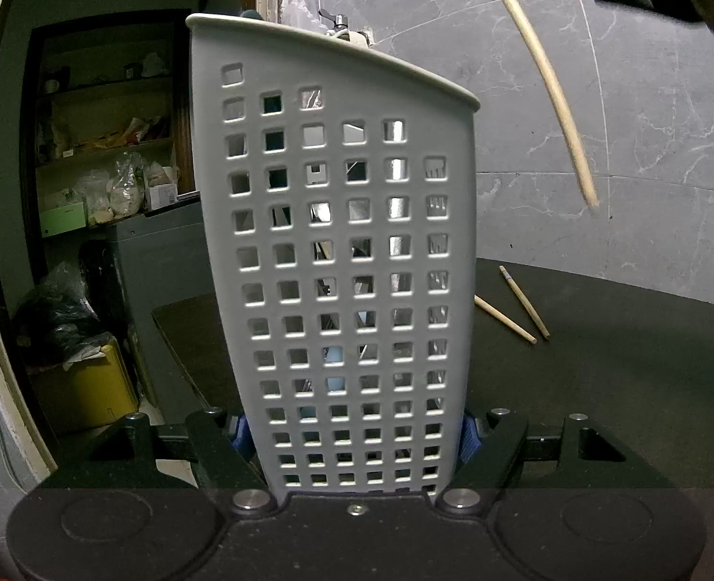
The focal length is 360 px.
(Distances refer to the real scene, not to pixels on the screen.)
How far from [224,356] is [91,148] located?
183.3cm

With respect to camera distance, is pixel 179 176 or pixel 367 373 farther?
pixel 179 176

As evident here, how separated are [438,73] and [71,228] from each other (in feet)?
5.539

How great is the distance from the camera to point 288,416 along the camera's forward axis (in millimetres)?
98

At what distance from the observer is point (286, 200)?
8.1 centimetres

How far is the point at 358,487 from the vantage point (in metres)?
0.106

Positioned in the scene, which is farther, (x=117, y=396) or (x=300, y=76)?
(x=117, y=396)

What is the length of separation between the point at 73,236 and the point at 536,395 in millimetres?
1944

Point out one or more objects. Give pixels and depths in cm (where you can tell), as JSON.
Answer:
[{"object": "yellow box", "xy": [90, 391], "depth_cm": 117.4}, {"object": "grey marble-pattern wall", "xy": [641, 122]}, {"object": "tall grey perforated utensil holder", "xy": [344, 247], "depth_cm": 8.5}, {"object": "dark table", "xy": [617, 362], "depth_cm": 21.0}, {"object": "held chopstick", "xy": [552, 93]}]

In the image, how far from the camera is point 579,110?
0.380 m

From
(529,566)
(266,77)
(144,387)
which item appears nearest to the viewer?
(529,566)

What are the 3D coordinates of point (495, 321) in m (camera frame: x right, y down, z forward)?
(0.123, 0.026, 0.303)

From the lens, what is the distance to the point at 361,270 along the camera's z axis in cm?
8.7

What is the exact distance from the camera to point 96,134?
1370 mm

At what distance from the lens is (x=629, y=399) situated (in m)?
0.166

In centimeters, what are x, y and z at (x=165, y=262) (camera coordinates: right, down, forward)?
(-56.5, -8.8, 95.1)

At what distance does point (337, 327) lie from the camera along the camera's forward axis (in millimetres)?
92

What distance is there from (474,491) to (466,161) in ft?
0.241
